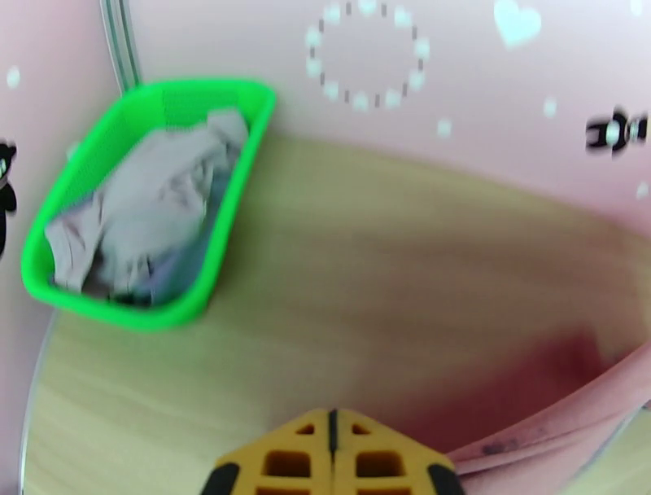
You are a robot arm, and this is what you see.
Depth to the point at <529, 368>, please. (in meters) 0.347m
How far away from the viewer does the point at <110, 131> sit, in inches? 15.4in
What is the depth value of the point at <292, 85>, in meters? 0.445m
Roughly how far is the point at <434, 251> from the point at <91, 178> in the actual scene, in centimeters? 47.1cm
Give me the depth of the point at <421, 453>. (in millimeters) 65mm
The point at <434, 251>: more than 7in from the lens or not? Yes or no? yes
